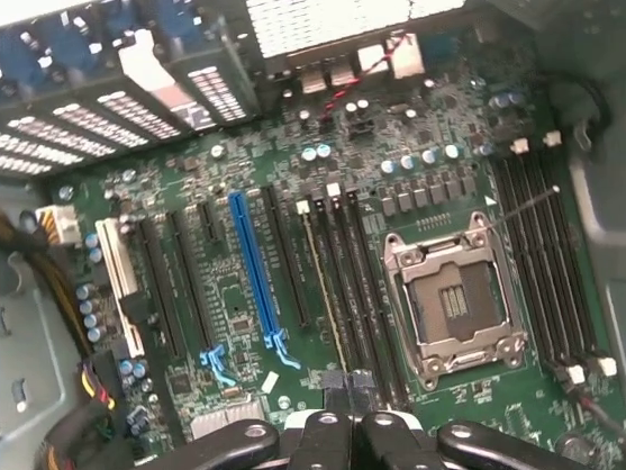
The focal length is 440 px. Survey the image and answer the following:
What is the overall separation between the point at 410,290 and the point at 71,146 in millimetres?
212

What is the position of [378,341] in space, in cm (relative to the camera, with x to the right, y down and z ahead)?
(4.2, 6.7, 27.9)

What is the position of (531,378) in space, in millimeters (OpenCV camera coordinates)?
(140, 92, 280)

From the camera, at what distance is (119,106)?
20.3 centimetres

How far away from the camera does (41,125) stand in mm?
201

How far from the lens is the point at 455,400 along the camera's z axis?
0.920ft

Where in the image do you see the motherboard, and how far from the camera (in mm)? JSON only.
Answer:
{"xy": [299, 243], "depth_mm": 282}

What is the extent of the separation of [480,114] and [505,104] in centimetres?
1.5

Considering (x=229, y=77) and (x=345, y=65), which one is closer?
(x=229, y=77)

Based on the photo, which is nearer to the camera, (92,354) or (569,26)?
(569,26)

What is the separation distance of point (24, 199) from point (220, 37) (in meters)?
0.18

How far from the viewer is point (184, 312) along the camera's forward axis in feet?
0.93

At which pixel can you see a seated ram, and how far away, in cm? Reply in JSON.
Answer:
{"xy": [325, 289], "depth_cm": 28.0}

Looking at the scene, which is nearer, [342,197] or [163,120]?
[163,120]

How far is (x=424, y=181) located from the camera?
279 mm

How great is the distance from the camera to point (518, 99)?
27.2cm

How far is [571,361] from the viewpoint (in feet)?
0.88

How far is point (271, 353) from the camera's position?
0.28 meters

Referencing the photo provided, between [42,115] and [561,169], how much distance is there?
0.29 metres
